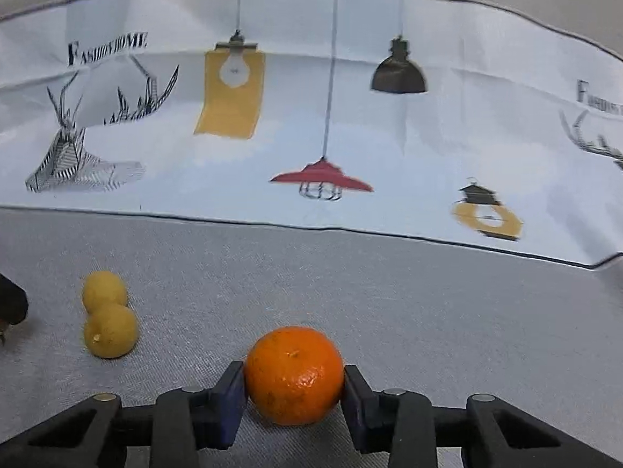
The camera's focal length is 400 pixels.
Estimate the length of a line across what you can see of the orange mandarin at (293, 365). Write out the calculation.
Physical size ≈ 3.4 cm
Edges: (293, 326), (293, 426)
Size in pixels = 426 − 326 = 100 px
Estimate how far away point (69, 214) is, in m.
0.27
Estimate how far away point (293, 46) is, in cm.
35.2
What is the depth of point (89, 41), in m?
0.34
